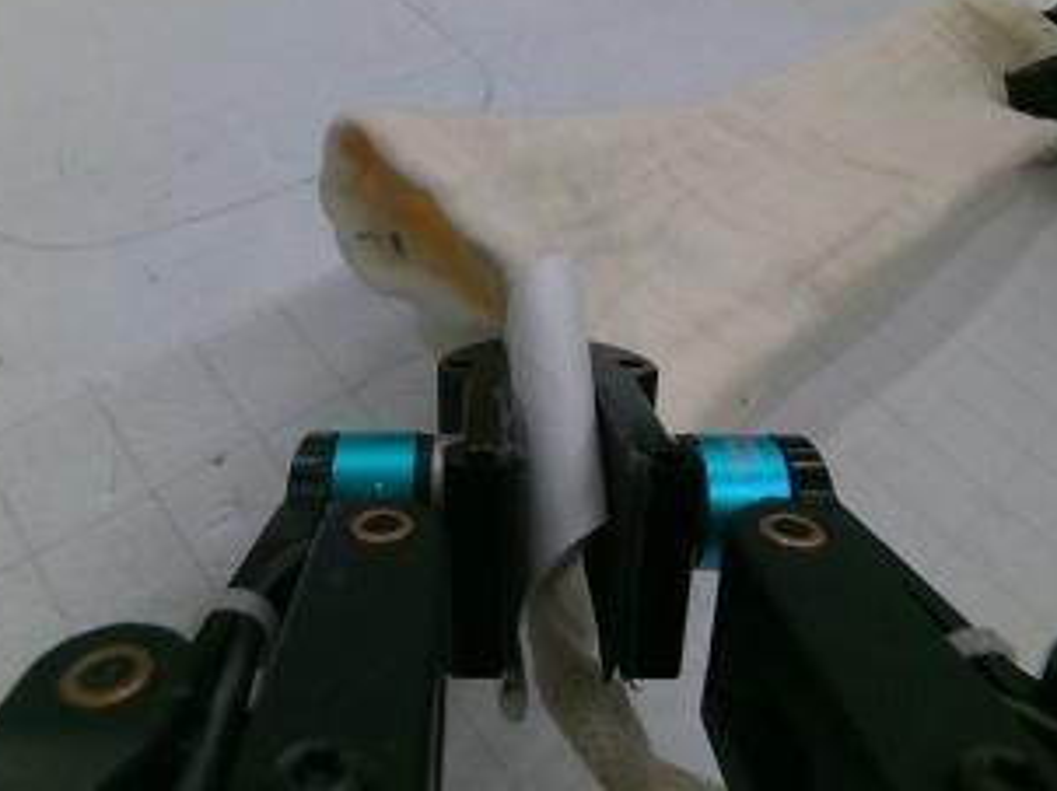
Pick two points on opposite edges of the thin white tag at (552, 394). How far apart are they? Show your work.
Real size ~ 3.6 cm
Edges: (541, 261), (567, 554)
Size in pixels = sqrt((567 - 541)**2 + (554 - 261)**2) = 294 px
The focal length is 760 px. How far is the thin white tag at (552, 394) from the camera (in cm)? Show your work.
Distance from the camera = focal length * real size / size in pixels = 760 * 3.6 / 294 = 9.3 cm
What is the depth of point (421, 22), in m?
0.24
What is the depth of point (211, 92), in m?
0.20
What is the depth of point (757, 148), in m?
0.20
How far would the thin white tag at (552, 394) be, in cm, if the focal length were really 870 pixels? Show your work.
Distance from the camera = focal length * real size / size in pixels = 870 * 3.6 / 294 = 10.7 cm
